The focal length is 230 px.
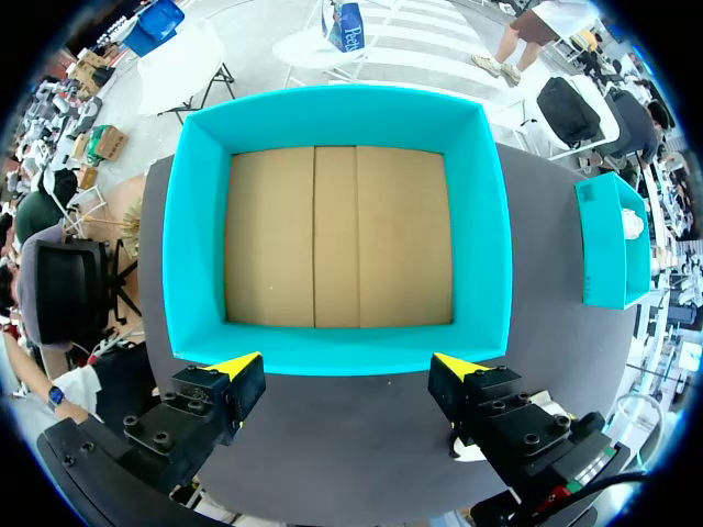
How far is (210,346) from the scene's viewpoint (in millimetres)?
230

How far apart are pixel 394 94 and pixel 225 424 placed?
0.997 feet

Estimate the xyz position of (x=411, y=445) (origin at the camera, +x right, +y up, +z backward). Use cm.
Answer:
(12.1, -34.0, -34.2)

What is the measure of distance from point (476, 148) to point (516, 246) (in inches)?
8.45

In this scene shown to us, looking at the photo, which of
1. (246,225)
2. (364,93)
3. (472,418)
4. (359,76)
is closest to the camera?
(472,418)

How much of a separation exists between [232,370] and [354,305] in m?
0.257

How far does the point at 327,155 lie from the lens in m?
0.329

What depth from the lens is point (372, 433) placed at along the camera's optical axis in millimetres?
341

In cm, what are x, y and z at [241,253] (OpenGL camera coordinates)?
(-16.6, 2.5, -33.0)

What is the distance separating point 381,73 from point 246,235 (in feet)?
4.935

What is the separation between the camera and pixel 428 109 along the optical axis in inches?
8.71

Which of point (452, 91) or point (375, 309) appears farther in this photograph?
point (452, 91)

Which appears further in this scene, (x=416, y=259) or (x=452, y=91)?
(x=452, y=91)

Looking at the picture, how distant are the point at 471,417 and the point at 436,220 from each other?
0.316 m

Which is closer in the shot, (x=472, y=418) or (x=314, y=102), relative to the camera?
(x=472, y=418)

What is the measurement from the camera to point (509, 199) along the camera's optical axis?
0.341 meters

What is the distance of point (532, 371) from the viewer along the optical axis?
345mm

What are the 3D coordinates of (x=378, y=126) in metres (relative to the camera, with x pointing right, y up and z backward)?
(0.040, 0.195, -0.273)

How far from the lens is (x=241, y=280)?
331 mm

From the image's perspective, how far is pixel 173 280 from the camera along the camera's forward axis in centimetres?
20.6

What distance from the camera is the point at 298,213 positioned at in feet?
1.084

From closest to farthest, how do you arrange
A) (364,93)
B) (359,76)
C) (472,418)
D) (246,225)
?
(472,418)
(364,93)
(246,225)
(359,76)

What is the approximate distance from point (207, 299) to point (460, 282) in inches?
14.29
